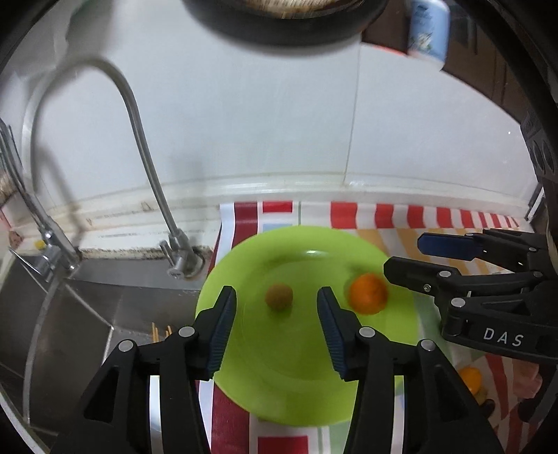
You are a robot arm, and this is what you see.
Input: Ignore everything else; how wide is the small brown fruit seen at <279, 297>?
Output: It measures about 2.7 centimetres.
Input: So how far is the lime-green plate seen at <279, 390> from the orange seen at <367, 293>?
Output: It comes to 11.6 centimetres.
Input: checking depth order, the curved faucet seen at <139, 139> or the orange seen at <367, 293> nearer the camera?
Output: The curved faucet sits closer.
